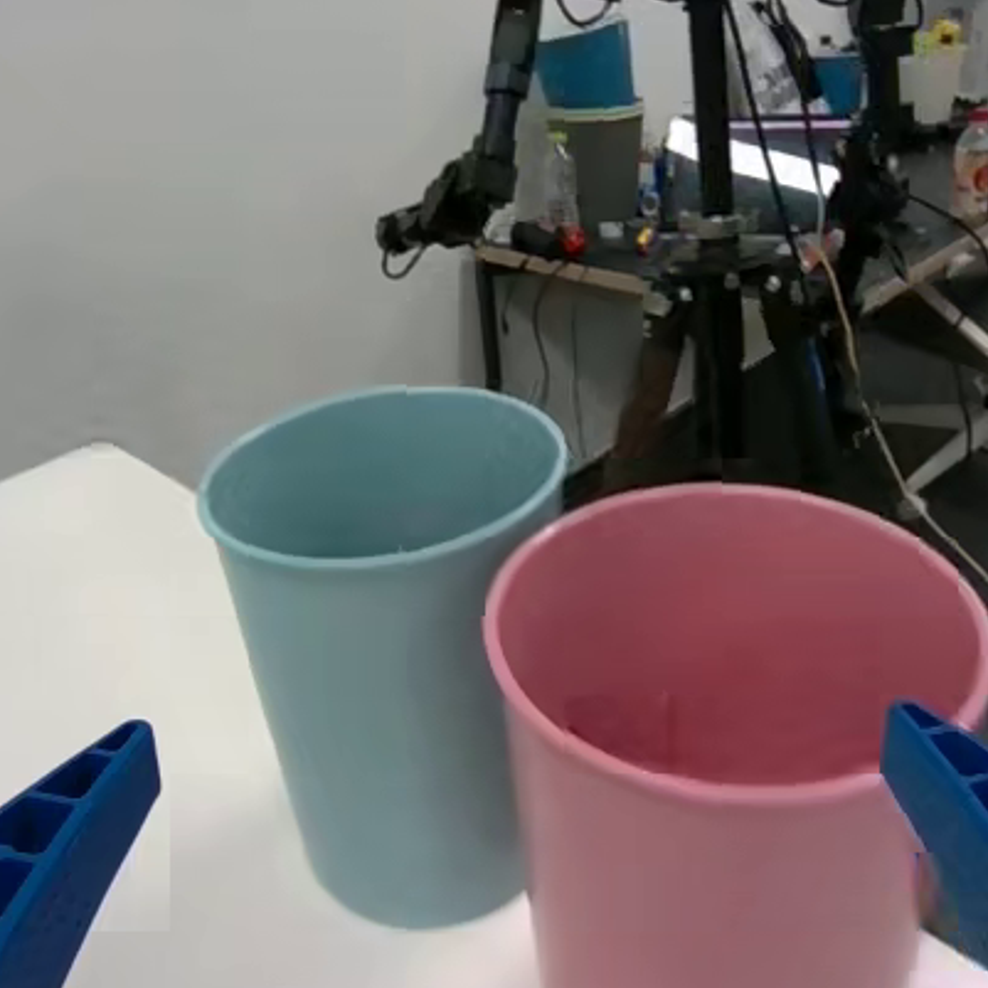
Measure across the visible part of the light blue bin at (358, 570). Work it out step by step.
Actual size ≈ 25.9 cm
Opposite edges: (338, 899), (392, 389)
Size in the image = √((392 − 338)² + (899 − 389)²) = 513 px
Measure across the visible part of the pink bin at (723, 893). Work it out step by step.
Actual size ≈ 12.8 cm
Opposite edges: (515, 776), (917, 885)
Size in the image = √((917 − 515)² + (885 − 776)²) = 417 px
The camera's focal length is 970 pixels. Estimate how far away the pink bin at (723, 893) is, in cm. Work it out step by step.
Depth = focal length × actual size ÷ size in the image = 970 × 12.8 ÷ 417 = 29.8 cm
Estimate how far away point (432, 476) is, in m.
0.517
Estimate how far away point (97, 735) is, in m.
0.609
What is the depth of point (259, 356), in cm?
169.1
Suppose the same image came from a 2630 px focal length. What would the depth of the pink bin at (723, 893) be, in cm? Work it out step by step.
Depth = focal length × actual size ÷ size in the image = 2630 × 12.8 ÷ 417 = 80.7 cm
